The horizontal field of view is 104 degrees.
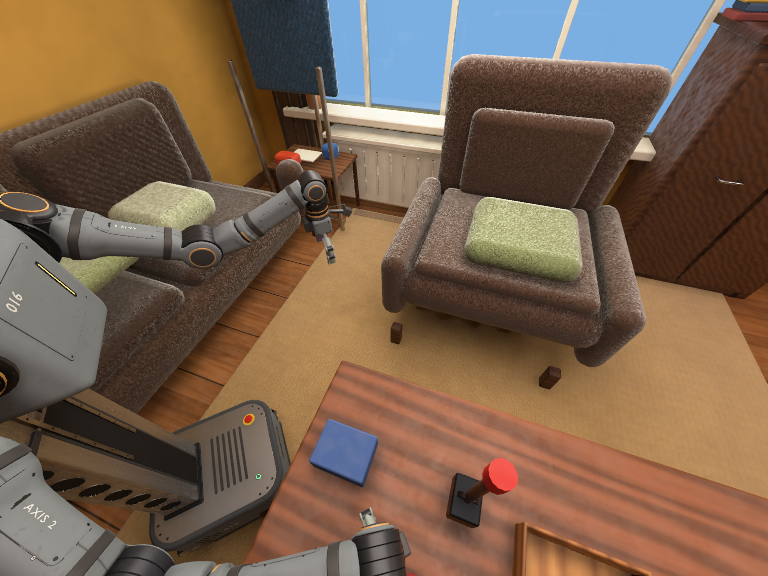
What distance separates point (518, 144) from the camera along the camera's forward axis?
144.5 cm

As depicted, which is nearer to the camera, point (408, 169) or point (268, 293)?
point (268, 293)

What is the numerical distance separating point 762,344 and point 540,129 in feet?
6.20

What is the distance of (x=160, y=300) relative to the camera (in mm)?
1415

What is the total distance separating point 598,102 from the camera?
50.72 inches

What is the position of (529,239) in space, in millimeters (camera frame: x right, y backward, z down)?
(622, -1283, -207)

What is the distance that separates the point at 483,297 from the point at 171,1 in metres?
2.67

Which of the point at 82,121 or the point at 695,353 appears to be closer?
the point at 82,121

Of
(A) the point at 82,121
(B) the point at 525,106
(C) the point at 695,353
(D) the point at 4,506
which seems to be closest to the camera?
(D) the point at 4,506

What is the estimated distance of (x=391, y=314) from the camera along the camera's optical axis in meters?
1.94

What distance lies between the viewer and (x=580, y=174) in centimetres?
144.8

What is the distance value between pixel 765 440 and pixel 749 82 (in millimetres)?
1620

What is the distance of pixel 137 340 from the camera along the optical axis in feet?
4.35

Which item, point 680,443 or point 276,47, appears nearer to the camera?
point 680,443

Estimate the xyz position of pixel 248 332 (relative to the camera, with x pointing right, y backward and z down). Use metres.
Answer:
(-0.852, -1.889, 0.280)

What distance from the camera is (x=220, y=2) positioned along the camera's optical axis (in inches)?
87.89

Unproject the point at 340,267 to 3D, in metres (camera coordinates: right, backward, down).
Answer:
(-0.323, -2.227, -0.152)

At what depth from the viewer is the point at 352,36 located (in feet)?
7.10

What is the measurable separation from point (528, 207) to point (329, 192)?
1.86 m

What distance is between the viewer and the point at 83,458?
27.03 inches

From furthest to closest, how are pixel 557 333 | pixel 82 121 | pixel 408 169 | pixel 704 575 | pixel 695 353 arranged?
pixel 408 169 → pixel 695 353 → pixel 82 121 → pixel 557 333 → pixel 704 575

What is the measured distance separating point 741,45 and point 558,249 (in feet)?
4.14

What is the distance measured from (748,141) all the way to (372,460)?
2179 mm
